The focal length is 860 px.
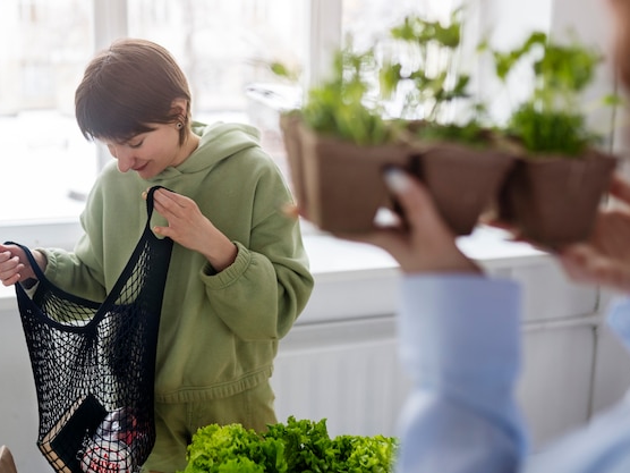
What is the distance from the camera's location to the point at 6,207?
2.00 metres

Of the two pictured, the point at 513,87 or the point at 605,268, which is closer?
the point at 605,268

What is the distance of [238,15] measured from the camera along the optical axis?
81.2 inches

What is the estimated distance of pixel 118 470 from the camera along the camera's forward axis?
51.1 inches

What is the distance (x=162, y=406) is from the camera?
4.67ft

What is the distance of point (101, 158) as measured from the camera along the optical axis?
201cm

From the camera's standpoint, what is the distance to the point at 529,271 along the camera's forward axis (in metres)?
2.17

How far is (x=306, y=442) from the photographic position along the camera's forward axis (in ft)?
4.09

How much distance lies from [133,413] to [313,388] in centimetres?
71

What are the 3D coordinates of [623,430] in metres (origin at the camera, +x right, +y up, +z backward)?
(0.21, -0.13, -0.58)

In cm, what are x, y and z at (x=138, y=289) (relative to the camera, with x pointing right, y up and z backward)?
(-26, -8, -128)

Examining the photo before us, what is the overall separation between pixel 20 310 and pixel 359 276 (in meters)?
0.81

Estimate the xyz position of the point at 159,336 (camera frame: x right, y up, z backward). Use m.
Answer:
(-0.25, -0.16, -1.40)

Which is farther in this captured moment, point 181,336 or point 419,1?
point 419,1

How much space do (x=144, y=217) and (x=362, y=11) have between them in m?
0.97

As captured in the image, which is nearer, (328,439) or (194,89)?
(328,439)

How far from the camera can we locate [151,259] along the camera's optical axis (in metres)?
1.28

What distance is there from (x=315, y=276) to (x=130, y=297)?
0.63 m

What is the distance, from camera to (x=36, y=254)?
4.78 feet

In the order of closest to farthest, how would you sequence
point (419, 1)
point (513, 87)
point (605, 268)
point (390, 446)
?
1. point (605, 268)
2. point (390, 446)
3. point (513, 87)
4. point (419, 1)

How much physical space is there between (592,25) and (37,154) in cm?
135

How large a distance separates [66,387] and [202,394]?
0.71 ft

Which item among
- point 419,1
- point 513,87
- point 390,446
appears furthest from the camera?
point 419,1
